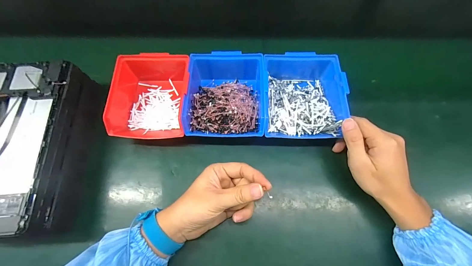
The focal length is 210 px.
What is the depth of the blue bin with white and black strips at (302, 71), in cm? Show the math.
Edge pixels: (267, 74), (346, 74)
Actual size ≈ 13.0 cm
Apparent size = 346 - 267 = 79 px
Distance from the camera = focal length × actual size / apparent size = 210 × 13.0 / 79 = 34.6 cm
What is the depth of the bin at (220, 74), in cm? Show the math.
Edge pixels: (221, 51), (221, 137)
Actual size ≈ 14.3 cm
Apparent size = 137 - 51 = 86 px
Distance from the camera = focal length × actual size / apparent size = 210 × 14.3 / 86 = 34.9 cm
